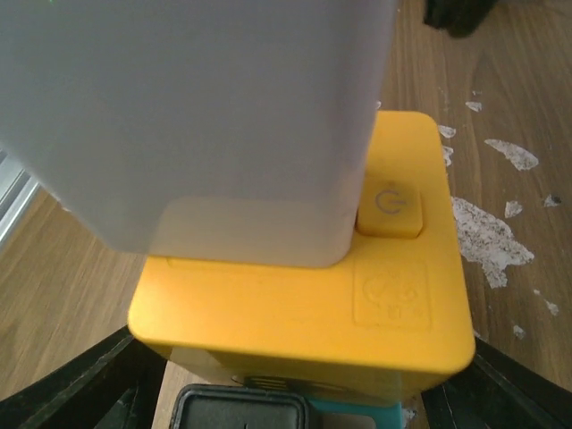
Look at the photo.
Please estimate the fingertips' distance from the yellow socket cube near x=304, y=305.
My estimate: 3.8 cm.

